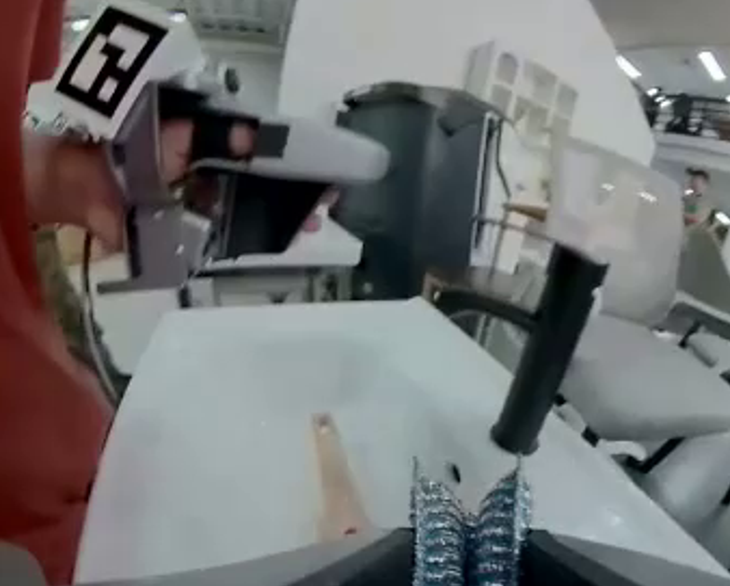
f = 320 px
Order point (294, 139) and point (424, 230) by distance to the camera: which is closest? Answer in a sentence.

Point (294, 139) is in front.

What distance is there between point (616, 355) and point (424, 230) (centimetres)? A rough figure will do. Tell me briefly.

Around 83 cm.

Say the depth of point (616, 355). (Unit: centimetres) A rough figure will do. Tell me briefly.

Depth: 49 cm.

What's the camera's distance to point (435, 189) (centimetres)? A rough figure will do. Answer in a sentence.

Point (435, 189) sits about 116 cm away.

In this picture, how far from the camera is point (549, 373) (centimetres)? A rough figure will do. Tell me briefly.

Close to 21 cm.

